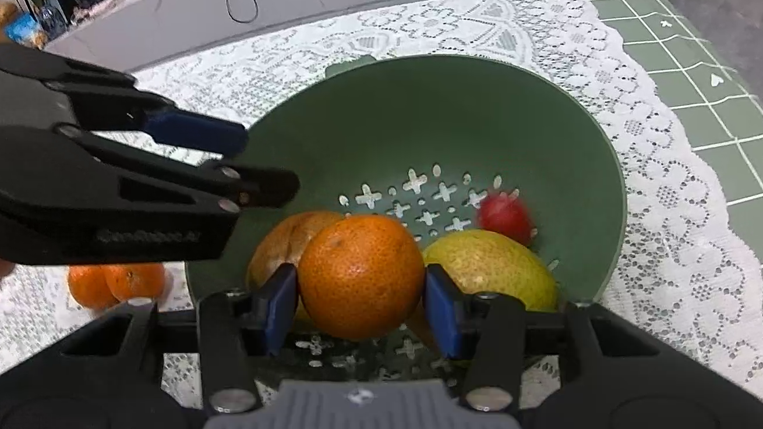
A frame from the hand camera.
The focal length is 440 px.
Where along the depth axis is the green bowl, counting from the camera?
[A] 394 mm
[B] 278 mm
[B] 278 mm
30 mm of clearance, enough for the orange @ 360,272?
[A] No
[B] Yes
[A] No
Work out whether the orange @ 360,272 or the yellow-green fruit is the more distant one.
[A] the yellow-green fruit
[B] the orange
[A] the yellow-green fruit
